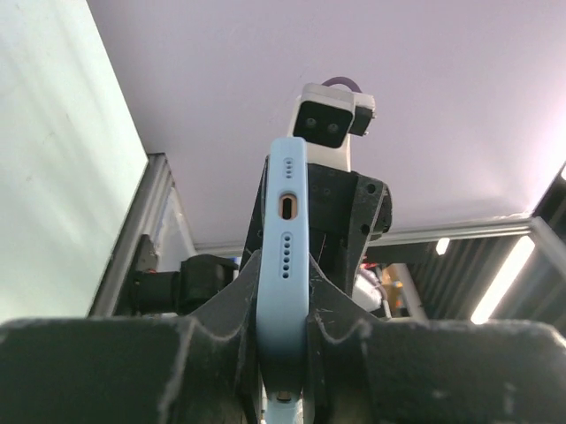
What's the light blue case's width? Report lengths in mm. Digits only. 12
What is the maximum extent of the light blue case? Report lengths in mm. Digits only. 85
Distance of the light blue case from the lens? Report lengths in mm. Digits only. 83
